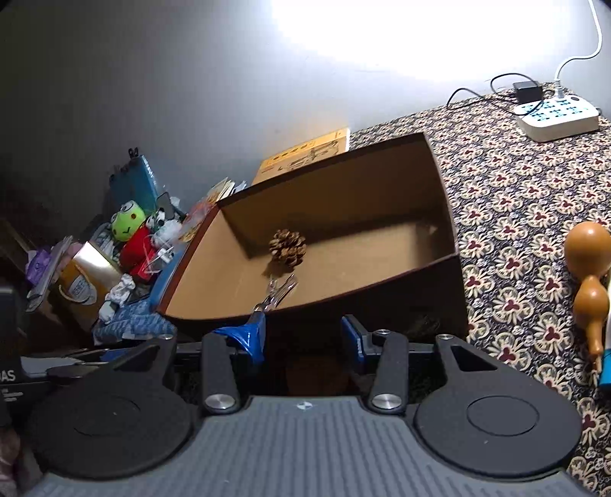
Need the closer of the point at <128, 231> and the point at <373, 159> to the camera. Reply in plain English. Of the point at <128, 231> and the point at <373, 159>, the lower depth value goes to the point at <373, 159>.
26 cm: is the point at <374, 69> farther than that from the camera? yep
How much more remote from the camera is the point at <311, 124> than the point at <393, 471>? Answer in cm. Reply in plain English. The point at <311, 124> sits deeper in the scene than the point at <393, 471>, by 61.8 cm.
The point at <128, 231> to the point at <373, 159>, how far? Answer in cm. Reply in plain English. The actual distance between the point at <128, 231> and the point at <373, 159> is close to 75.2 cm.
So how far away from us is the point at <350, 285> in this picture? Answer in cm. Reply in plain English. The point at <350, 285> lies at roughly 32.9 cm from the camera.
